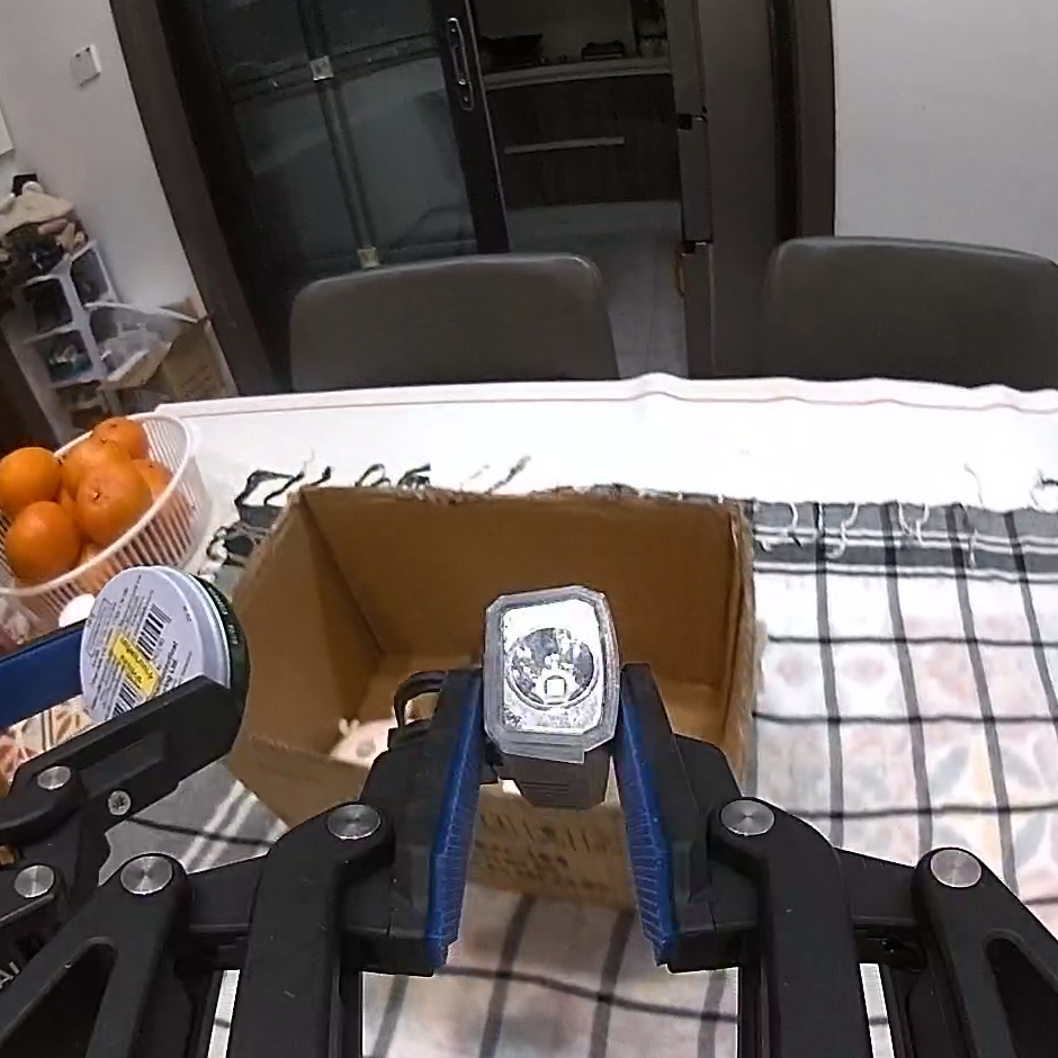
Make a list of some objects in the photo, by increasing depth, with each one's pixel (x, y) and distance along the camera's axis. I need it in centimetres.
- cardboard box: [351, 592], 40.5 cm
- orange fruit: [42, 541], 44.6 cm
- orange fruit: [113, 496], 47.8 cm
- orange fruit: [88, 454], 51.2 cm
- orange fruit: [127, 433], 60.4 cm
- gray chair: [490, 317], 69.5 cm
- cardboard box: [191, 368], 166.5 cm

